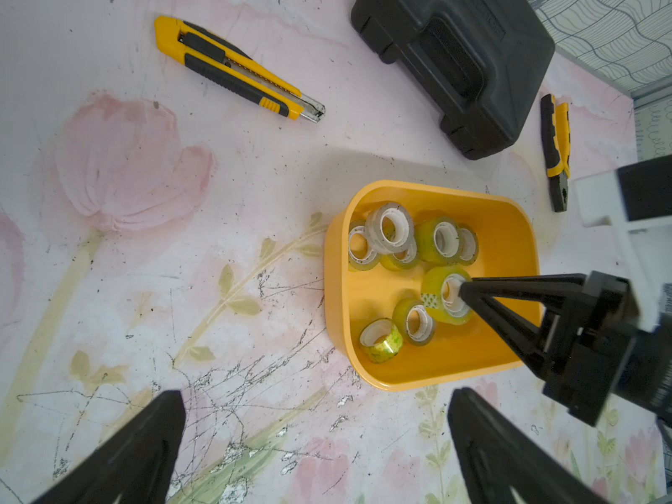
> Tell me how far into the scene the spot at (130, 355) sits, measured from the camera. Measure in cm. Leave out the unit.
20.6
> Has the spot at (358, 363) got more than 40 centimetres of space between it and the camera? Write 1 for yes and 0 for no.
0
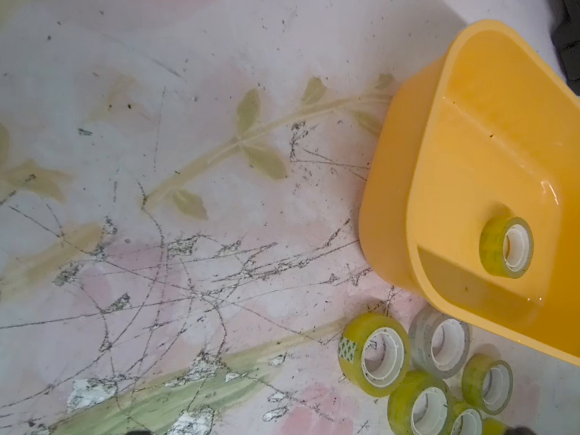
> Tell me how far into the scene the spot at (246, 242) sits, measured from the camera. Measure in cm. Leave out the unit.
21.1
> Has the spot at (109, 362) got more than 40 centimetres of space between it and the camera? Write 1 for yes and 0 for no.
0
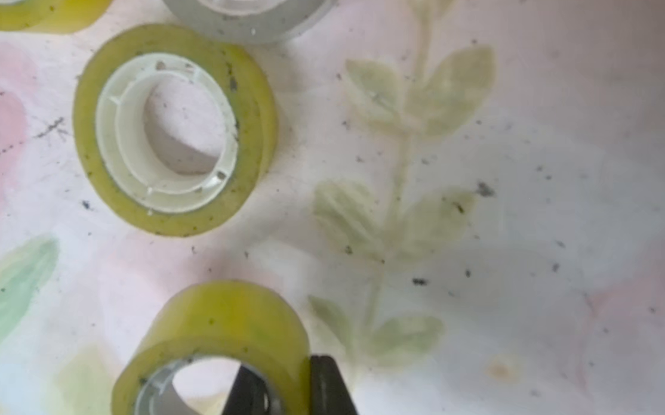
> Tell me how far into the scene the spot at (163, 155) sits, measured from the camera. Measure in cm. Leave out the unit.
11.0
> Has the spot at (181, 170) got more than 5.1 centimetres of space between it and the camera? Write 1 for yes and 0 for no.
1
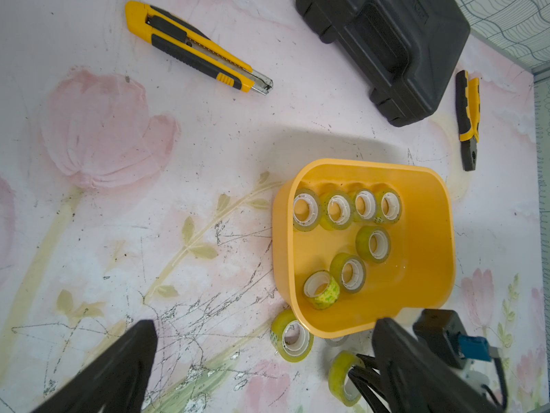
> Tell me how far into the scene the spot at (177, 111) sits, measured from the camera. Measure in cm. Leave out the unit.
23.6
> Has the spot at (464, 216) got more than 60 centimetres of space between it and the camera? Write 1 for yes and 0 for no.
0
